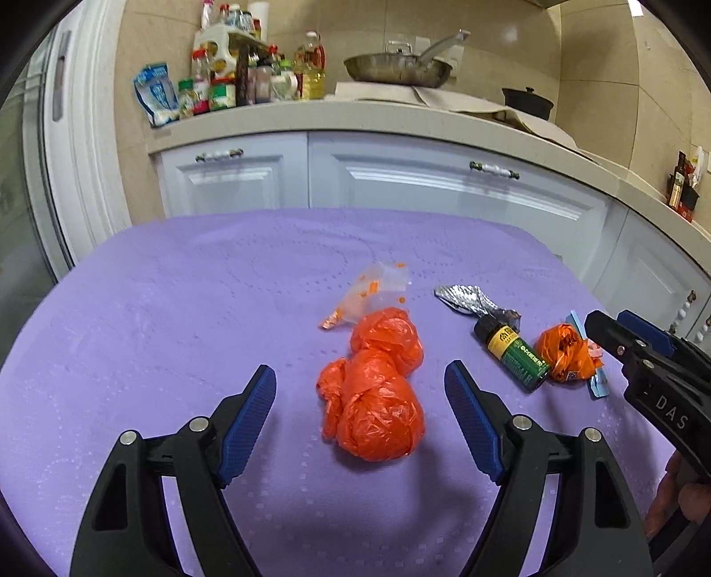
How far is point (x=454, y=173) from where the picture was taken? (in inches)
19.9 inches.
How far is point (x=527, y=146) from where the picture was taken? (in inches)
16.7 inches.
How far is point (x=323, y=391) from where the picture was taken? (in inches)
5.6 inches.
